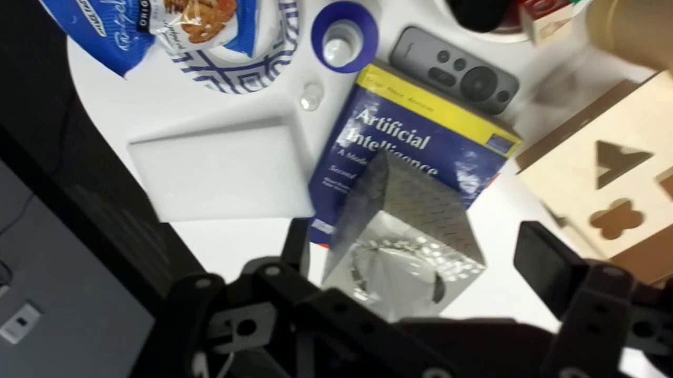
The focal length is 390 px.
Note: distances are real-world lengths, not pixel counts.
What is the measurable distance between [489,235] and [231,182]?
1.159 feet

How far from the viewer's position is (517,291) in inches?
22.75

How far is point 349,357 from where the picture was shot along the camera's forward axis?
0.263ft

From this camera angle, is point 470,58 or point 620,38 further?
point 470,58

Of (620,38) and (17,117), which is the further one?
(17,117)

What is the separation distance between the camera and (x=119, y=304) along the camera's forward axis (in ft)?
5.32

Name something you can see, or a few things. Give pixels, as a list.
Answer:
- small clear plastic cap (310, 97)

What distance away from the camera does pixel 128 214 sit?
1609 millimetres

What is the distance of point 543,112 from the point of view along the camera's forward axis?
0.43 metres

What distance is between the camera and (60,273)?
1.47 m

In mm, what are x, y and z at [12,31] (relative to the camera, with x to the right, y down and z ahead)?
(-1059, -517, 1255)

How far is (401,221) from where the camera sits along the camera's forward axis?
32.3cm

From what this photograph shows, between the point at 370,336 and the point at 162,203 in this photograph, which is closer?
the point at 370,336

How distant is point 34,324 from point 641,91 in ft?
5.70

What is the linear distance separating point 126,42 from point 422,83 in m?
0.30

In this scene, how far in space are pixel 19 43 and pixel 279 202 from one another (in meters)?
1.35

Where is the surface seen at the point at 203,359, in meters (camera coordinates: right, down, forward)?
(-0.030, 0.038, 0.086)

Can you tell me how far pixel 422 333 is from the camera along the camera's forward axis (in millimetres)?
92
